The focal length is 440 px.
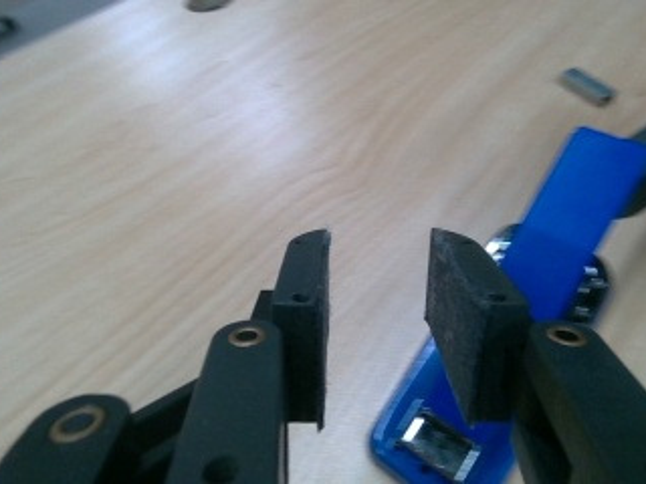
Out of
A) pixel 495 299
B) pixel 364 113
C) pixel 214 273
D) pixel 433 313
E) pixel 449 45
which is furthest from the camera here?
pixel 449 45

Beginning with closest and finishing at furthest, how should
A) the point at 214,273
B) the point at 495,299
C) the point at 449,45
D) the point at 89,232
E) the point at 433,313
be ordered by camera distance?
the point at 495,299, the point at 433,313, the point at 214,273, the point at 89,232, the point at 449,45

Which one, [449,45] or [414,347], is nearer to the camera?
[414,347]

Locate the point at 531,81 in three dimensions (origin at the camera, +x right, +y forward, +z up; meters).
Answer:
(0.147, 0.304, 0.113)

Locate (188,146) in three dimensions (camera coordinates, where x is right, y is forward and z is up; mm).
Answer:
(-92, 302, 66)

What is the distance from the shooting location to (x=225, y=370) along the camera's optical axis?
6.4 centimetres

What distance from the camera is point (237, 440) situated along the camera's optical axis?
0.169ft

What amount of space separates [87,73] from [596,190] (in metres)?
0.39

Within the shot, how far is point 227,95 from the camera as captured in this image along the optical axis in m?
0.33

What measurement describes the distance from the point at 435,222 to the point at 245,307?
11.1 centimetres

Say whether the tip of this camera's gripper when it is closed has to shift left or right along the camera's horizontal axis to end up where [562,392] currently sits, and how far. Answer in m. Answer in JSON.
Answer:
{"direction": "right", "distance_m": 0.020}

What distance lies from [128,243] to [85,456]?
22.2 centimetres

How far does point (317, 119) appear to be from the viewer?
304mm

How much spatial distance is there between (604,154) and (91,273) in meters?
0.25

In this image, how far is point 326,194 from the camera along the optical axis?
0.26 metres

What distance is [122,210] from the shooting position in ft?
0.89

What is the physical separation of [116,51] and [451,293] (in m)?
0.41

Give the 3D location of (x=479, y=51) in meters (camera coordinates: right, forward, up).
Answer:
(0.121, 0.334, 0.147)

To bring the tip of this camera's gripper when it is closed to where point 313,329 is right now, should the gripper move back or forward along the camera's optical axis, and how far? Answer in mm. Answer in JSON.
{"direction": "back", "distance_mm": 37}

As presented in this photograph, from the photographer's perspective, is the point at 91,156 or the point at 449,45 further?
the point at 449,45

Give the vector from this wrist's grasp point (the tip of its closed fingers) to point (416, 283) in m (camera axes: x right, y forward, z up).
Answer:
(0.035, 0.105, -0.013)

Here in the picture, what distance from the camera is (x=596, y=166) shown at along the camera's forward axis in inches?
5.35

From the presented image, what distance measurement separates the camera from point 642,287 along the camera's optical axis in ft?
0.67

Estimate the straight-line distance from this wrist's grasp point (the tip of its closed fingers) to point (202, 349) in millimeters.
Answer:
127

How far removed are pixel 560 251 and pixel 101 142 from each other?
0.30 meters

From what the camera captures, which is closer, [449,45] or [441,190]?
[441,190]

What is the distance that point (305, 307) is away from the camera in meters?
0.07
